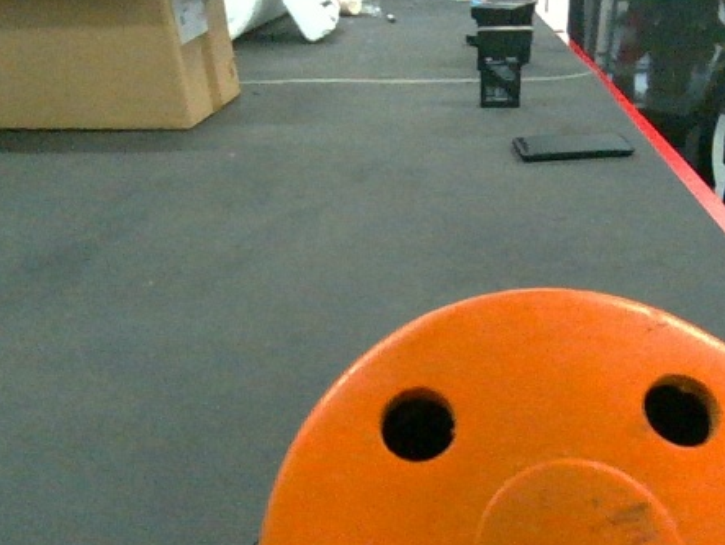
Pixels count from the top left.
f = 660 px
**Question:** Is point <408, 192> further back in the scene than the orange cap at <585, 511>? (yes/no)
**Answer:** Yes.

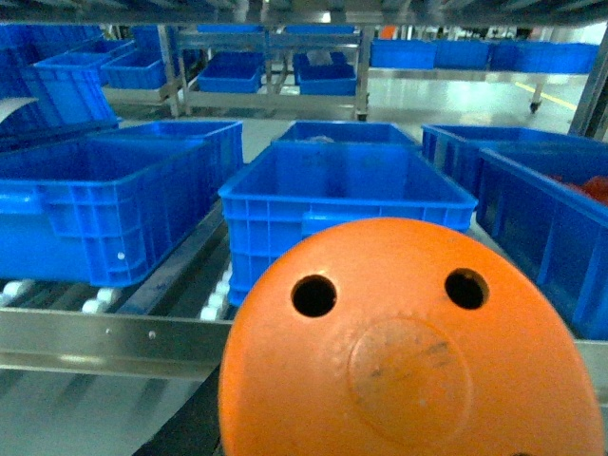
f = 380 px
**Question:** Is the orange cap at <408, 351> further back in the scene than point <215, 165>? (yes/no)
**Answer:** No.

